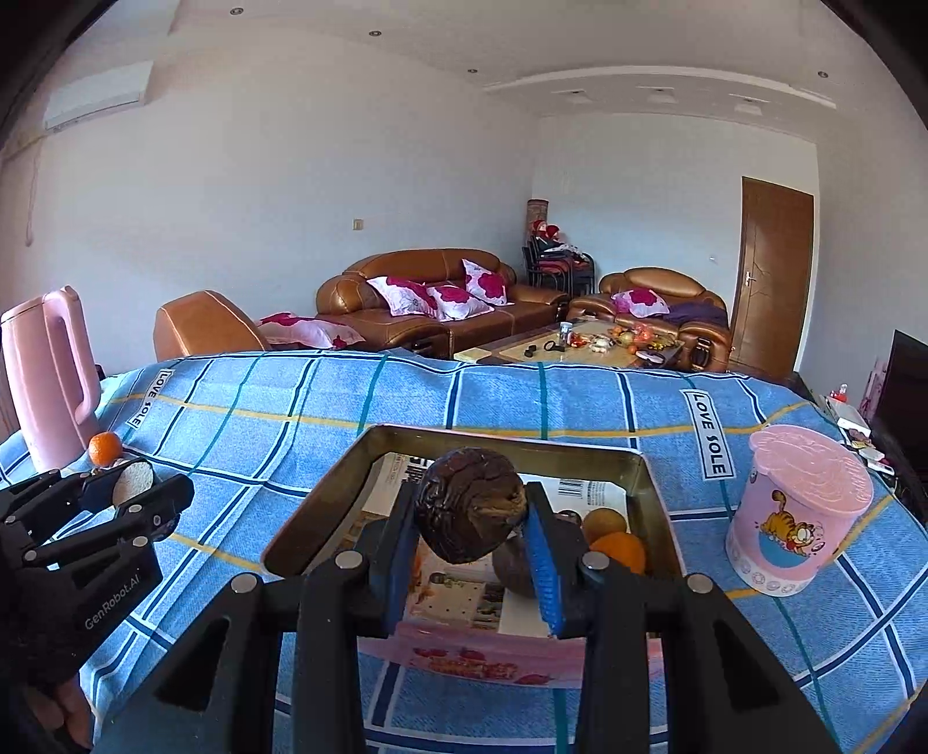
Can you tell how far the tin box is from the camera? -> 11.2cm
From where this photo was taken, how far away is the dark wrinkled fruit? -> 10.2cm
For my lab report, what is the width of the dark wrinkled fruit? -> 3.7cm
